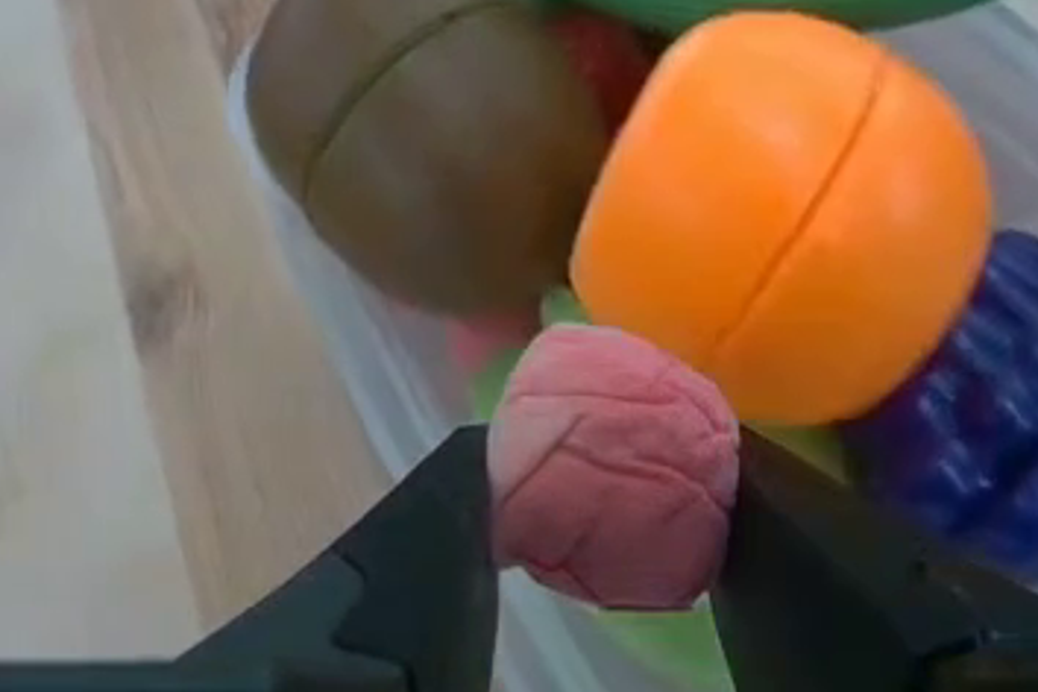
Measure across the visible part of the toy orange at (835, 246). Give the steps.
Real size ≈ 4.5 cm
Edges: (633, 113), (949, 322)
Size in pixels = √((949 − 633)² + (322 − 113)²) = 379 px
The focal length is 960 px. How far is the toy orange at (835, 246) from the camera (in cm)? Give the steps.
Depth = focal length × real size ÷ size in pixels = 960 × 4.5 ÷ 379 = 11.4 cm
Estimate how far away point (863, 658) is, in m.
0.066
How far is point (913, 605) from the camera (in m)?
0.064
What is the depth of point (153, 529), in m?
0.204
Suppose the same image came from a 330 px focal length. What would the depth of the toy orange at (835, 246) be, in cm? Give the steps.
Depth = focal length × real size ÷ size in pixels = 330 × 4.5 ÷ 379 = 3.9 cm
